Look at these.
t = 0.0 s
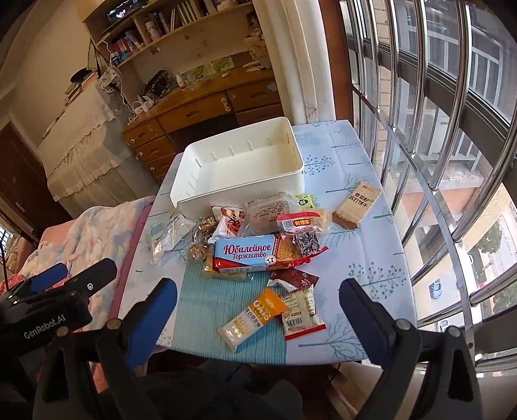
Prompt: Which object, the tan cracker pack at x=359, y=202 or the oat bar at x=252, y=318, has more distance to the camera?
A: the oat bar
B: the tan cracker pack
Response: B

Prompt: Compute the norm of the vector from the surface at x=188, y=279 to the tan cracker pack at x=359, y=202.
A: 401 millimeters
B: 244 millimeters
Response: A

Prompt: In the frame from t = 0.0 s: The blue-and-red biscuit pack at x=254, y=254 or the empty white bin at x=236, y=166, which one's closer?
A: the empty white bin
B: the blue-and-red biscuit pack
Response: B

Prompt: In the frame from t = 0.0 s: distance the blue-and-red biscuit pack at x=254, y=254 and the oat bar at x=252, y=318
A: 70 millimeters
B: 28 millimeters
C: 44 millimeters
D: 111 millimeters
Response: D

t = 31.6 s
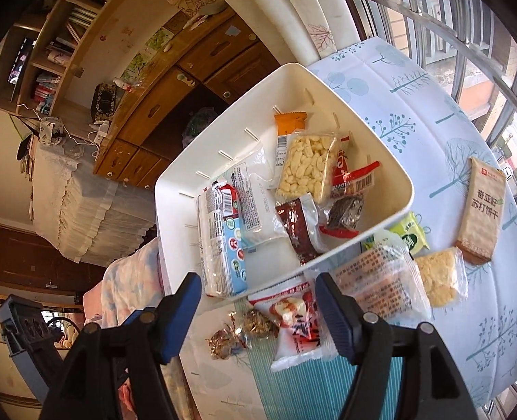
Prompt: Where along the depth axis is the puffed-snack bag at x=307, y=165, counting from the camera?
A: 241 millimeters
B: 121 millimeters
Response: A

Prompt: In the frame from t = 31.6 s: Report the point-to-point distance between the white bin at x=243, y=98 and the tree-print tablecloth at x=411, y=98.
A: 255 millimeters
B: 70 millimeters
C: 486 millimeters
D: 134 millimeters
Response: A

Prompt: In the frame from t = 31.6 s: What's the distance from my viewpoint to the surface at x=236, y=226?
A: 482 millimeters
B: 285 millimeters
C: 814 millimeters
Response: B

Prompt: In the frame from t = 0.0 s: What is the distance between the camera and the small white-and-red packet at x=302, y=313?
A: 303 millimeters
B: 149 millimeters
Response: A

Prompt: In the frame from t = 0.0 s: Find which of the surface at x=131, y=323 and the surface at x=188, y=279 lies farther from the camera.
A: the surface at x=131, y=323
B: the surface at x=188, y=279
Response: B

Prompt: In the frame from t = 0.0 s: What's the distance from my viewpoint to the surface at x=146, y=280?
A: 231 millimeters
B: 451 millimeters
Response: B

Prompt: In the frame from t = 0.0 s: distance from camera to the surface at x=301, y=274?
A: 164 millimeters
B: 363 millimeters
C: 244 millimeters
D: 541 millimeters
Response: B

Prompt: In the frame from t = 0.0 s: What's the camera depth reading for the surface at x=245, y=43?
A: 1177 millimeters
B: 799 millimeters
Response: A

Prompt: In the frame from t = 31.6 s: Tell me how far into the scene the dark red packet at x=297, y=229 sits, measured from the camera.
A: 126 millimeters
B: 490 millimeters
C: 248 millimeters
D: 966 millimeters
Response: C

